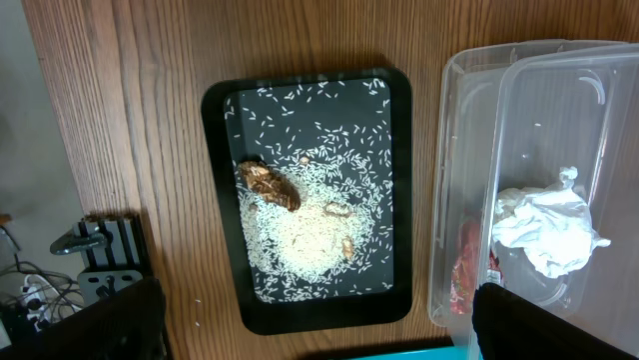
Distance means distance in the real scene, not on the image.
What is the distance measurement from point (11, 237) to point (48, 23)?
43.10 inches

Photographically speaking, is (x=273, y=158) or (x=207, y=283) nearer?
(x=273, y=158)

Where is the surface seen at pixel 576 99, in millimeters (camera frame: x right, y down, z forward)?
(262, -83, 329)

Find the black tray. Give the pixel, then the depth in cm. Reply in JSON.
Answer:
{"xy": [221, 201], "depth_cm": 34.4}

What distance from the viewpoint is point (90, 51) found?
0.298 metres

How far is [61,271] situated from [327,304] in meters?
1.089

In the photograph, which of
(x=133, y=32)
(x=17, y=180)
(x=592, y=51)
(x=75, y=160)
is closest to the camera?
(x=592, y=51)

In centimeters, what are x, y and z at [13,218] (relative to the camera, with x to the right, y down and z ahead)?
(-97.1, 11.8, 101.1)

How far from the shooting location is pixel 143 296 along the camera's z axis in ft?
0.276

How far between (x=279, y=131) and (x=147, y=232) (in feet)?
0.613

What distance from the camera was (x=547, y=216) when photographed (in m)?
0.318

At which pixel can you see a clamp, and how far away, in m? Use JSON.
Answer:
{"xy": [95, 240], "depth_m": 0.337}

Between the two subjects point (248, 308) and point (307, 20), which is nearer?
point (307, 20)

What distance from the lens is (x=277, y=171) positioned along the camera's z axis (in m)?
0.337

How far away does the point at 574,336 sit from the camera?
6.3cm

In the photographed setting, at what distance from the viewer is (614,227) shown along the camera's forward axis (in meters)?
0.374

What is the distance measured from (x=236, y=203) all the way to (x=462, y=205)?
237mm

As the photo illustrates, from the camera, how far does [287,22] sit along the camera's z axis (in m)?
0.299

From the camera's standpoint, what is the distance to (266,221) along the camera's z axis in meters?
0.355

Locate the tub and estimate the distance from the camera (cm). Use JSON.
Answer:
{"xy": [469, 120], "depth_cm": 31.9}
